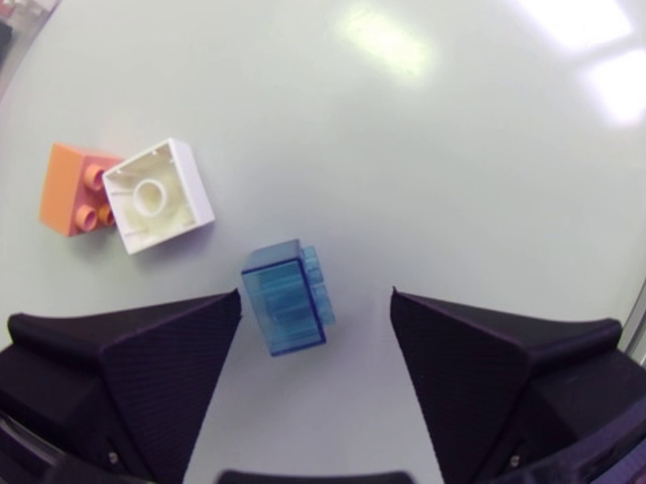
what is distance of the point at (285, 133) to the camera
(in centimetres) 11.2 centimetres.
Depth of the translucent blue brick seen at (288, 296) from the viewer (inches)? 3.7 inches.
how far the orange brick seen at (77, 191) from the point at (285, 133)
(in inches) 3.2 inches.
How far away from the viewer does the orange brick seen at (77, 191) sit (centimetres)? 8.0 centimetres.
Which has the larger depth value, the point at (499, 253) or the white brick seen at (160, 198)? The point at (499, 253).
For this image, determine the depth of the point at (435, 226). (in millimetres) 124 millimetres.
